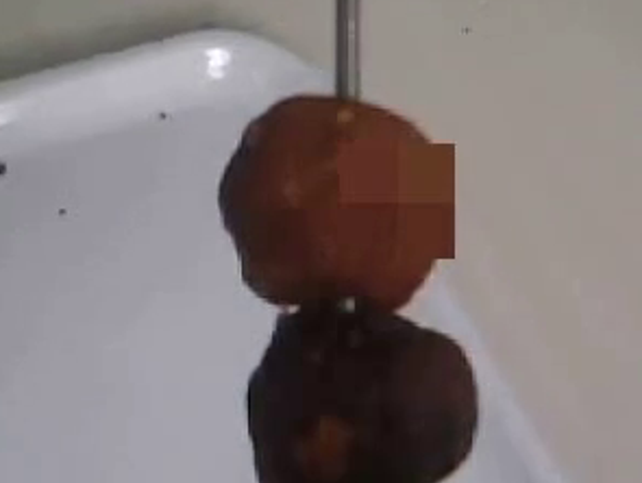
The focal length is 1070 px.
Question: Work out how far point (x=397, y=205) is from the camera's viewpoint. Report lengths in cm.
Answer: Approximately 10.8 cm.

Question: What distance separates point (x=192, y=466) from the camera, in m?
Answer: Approximately 0.261 m.

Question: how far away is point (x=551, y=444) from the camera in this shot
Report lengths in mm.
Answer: Approximately 283 mm.

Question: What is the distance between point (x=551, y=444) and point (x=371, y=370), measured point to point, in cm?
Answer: Approximately 19.3 cm.

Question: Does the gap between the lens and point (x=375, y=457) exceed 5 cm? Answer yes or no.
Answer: Yes.

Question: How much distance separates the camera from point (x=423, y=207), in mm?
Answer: Approximately 110 mm.

